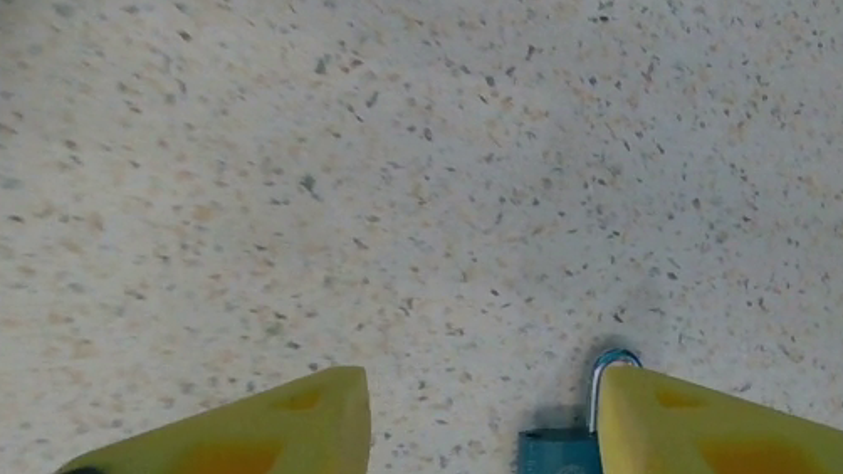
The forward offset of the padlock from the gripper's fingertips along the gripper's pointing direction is 2.1 inches.
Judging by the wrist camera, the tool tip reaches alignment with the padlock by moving down.
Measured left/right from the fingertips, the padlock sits 0.8 inches right.
